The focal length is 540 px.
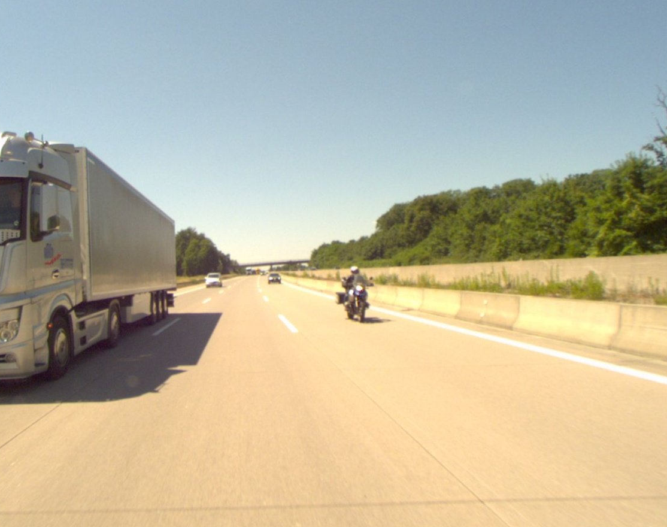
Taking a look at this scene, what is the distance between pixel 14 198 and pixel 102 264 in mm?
2433

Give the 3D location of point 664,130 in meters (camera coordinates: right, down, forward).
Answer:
(45.22, -18.61, 88.67)

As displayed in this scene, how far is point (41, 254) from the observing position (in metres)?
7.10

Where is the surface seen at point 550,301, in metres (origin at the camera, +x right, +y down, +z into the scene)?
(5.27, 1.01, 15.23)

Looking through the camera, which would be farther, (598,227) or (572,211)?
(572,211)

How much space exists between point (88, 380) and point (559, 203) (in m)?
57.2

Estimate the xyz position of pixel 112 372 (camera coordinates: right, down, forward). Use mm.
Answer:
(-3996, 1939, 9071)

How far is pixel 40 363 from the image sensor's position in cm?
719

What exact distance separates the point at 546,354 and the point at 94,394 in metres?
8.20

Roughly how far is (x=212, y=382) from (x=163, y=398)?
120 cm

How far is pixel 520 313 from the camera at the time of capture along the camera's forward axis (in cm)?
1406

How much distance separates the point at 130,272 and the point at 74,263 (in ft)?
14.2

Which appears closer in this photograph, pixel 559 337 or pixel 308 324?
pixel 559 337

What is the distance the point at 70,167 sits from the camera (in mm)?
8766

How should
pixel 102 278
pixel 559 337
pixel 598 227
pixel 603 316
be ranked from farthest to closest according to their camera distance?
pixel 598 227 > pixel 559 337 > pixel 603 316 > pixel 102 278

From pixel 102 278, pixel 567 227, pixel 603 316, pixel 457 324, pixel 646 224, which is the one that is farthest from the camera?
pixel 567 227

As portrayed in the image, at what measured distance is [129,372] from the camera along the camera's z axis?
29.8ft

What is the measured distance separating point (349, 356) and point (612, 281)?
752 cm

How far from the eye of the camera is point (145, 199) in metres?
15.2

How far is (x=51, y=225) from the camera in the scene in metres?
7.10

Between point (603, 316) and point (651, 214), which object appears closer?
point (603, 316)

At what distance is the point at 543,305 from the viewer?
43.3 ft

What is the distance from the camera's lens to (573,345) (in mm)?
11722
